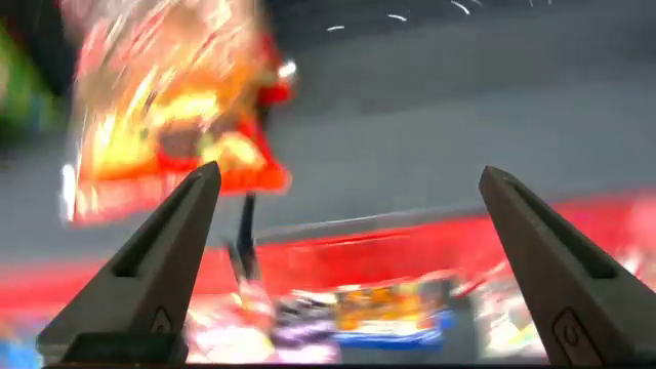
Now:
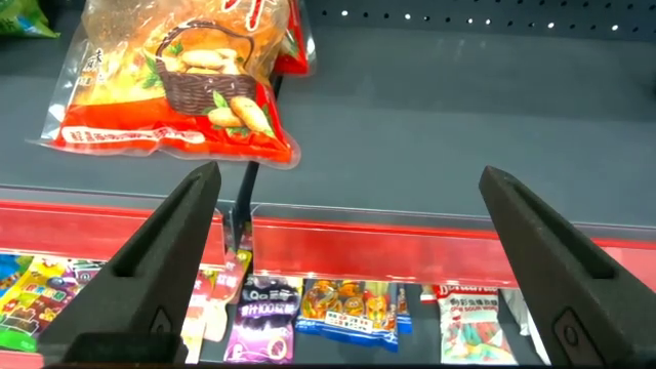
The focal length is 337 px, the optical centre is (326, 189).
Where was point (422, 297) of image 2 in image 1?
[456, 290]
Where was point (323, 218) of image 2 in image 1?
[323, 232]
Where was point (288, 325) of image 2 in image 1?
[326, 340]
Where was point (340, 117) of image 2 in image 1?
[327, 132]
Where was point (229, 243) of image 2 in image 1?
[240, 273]
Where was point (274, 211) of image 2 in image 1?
[276, 234]
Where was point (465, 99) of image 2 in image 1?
[446, 90]
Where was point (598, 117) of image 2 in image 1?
[581, 79]
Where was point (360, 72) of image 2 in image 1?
[340, 85]
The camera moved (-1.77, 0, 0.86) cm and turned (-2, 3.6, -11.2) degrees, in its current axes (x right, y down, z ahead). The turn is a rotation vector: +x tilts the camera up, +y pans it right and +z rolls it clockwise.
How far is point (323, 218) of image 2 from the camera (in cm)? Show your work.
In image 1: (323, 232)
Lens distortion: small
Without the rotation = (323, 232) rotated by (2, -3.6, 11.2) degrees = (295, 217)
Disparity in x = 295 - 323 = -28 px
Pixels from centre = 295 - 326 = -31 px
Depth = (focal length × move right - pixels from centre × move ahead) / disparity = (337 × (-1.77) - (-31) × 0.86) / (-28) = (-596.49 - (-26.66)) / (-28) = -569.83 / (-28) = 20.4 cm
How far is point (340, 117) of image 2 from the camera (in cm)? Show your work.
In image 1: (327, 132)
Lens distortion: small
Without the rotation = (327, 132) rotated by (2, -3.6, 11.2) degrees = (318, 119)
Disparity in x = 318 - 340 = -22 px
Pixels from centre = 318 - 326 = -8 px
Depth = (focal length × move right - pixels from centre × move ahead) / disparity = (337 × (-1.77) - (-8) × 0.86) / (-22) = (-596.49 - (-6.88)) / (-22) = -589.61 / (-22) = 26.8 cm
